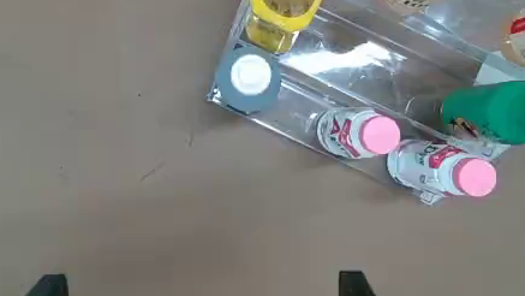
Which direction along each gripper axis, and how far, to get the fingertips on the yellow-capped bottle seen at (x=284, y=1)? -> right by 0.050 m; up by 0.119 m; forward by 0.247 m
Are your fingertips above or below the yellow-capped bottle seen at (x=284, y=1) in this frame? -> below
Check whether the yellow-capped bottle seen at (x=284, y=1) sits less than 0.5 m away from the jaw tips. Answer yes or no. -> yes
